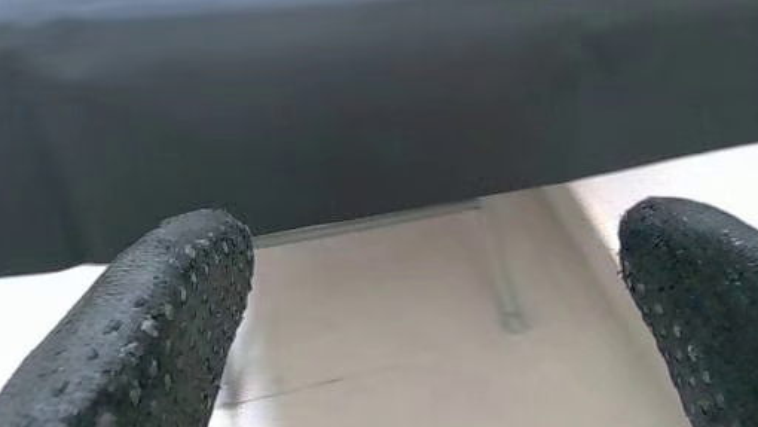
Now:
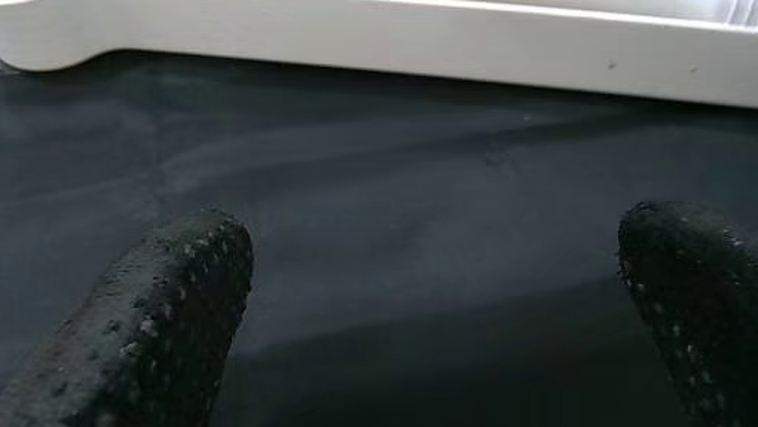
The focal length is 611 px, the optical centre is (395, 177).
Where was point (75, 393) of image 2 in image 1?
on the gripper
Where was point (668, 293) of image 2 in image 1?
on the gripper
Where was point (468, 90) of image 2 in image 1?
out of view
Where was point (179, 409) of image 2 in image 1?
on the gripper
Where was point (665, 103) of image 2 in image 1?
out of view
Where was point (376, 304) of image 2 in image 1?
out of view
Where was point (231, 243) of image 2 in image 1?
on the gripper
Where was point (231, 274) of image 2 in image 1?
on the gripper
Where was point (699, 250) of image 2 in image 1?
on the gripper
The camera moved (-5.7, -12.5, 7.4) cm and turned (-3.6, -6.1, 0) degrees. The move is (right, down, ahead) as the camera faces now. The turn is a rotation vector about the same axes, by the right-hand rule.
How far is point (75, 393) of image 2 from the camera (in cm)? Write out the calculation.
In image 1: it moves with the camera, so can't triangulate
Estimated depth ≈ 5.6 cm
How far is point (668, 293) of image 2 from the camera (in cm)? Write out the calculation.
In image 1: it moves with the camera, so can't triangulate
Estimated depth ≈ 8.5 cm
